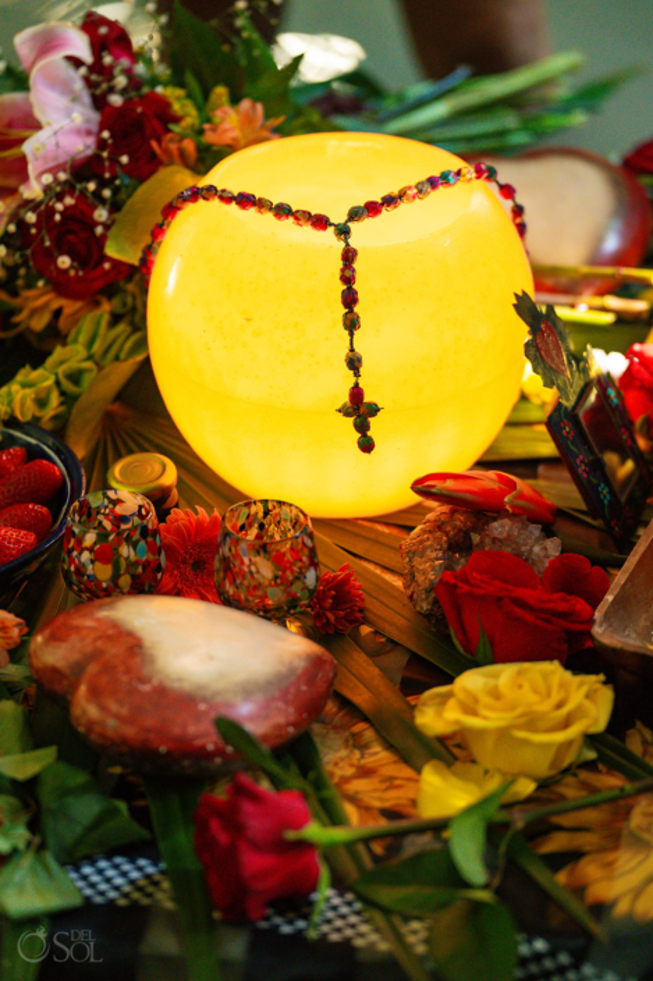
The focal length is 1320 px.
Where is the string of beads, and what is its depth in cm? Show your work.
Location: (345, 255)
Edge pixels: (145, 249), (524, 235)
Span in pixels = sqrt((524 - 145)^2 + (249 - 235)^2) = 379 px
True span: about 21.3 cm
Depth = focal length * true span / span in pixels = 1320 * 21.3 / 379 = 74.2 cm
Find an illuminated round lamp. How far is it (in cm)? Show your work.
Location: (298, 343)
Edge pixels: (167, 407), (518, 237)
Span in pixels = sqrt((518 - 167)^2 + (407 - 237)^2) = 390 px
True span: about 22.3 cm
Depth = focal length * true span / span in pixels = 1320 * 22.3 / 390 = 75.5 cm
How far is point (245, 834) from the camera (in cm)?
54.7
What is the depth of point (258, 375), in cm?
74.2
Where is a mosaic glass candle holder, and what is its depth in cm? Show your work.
Location: (266, 558)
Edge pixels: (259, 500), (274, 619)
Span in pixels = sqrt((274 - 259)^2 + (619 - 500)^2) = 120 px
True span: about 6.4 cm
Depth = focal length * true span / span in pixels = 1320 * 6.4 / 120 = 70.4 cm
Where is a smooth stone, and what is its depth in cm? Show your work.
Location: (177, 679)
Edge pixels: (32, 665), (330, 690)
Span in pixels = sqrt((330 - 32)^2 + (690 - 665)^2) = 299 px
True span: about 14.1 cm
Depth = focal length * true span / span in pixels = 1320 * 14.1 / 299 = 62.2 cm
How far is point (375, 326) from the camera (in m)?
0.728
